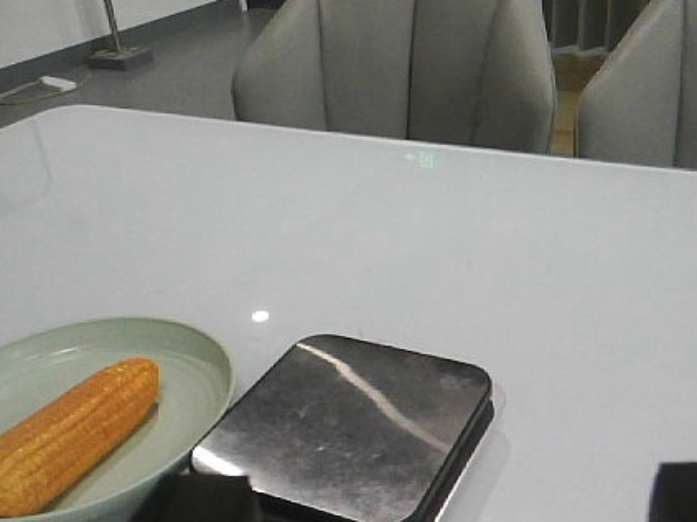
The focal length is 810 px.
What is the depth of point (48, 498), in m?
0.447
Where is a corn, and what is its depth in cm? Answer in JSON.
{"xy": [35, 461], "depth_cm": 44.1}
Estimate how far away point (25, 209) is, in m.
0.835
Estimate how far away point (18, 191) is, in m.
0.874
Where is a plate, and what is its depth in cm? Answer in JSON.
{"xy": [5, 384], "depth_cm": 55.1}
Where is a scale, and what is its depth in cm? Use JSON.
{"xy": [353, 440], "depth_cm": 44.8}
